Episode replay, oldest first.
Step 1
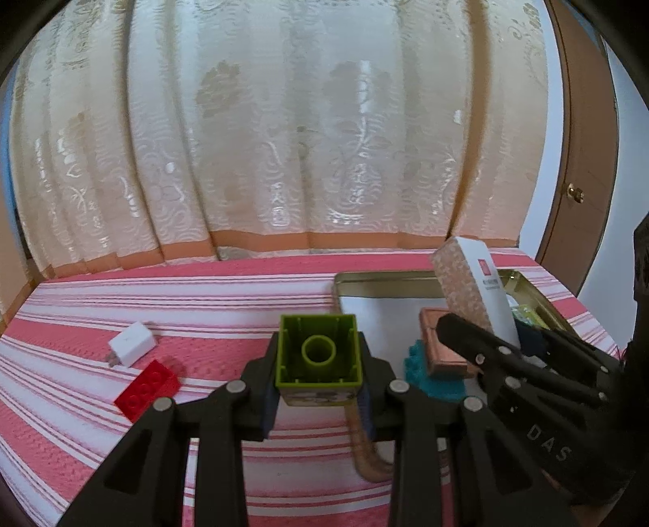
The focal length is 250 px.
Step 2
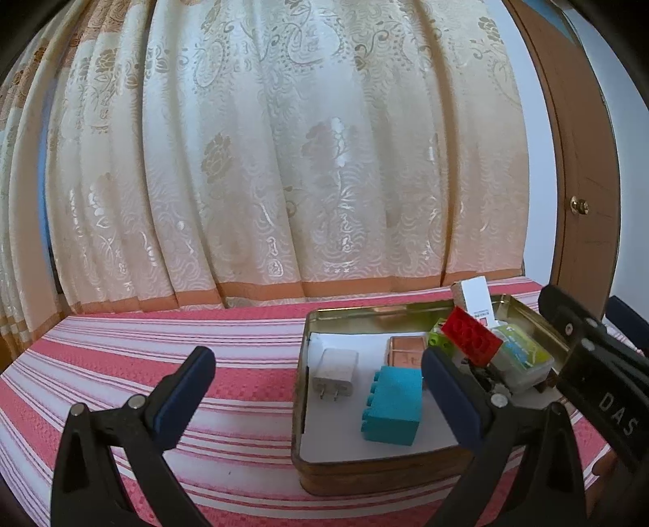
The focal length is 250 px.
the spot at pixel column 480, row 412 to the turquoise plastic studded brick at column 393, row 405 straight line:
0.11 meters
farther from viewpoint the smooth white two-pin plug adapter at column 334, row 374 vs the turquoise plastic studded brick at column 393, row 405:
The smooth white two-pin plug adapter
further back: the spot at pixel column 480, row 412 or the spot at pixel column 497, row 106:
The spot at pixel column 497, row 106
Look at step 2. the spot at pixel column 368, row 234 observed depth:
0.40 meters
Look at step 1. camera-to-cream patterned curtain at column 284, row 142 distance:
0.29 meters
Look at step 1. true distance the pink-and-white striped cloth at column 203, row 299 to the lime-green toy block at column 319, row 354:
0.24 meters
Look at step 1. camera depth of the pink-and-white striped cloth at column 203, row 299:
0.29 meters
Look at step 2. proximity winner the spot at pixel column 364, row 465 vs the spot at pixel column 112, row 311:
The spot at pixel column 364, row 465
